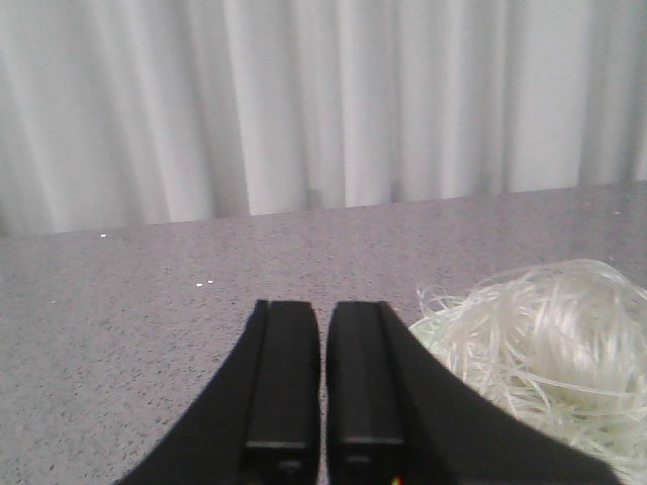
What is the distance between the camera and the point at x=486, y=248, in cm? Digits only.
54.5

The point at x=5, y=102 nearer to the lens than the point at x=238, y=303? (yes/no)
No.

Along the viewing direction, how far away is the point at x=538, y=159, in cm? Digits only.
68.2

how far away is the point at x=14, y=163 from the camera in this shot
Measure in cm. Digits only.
66.7

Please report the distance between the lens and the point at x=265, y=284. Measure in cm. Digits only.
51.1

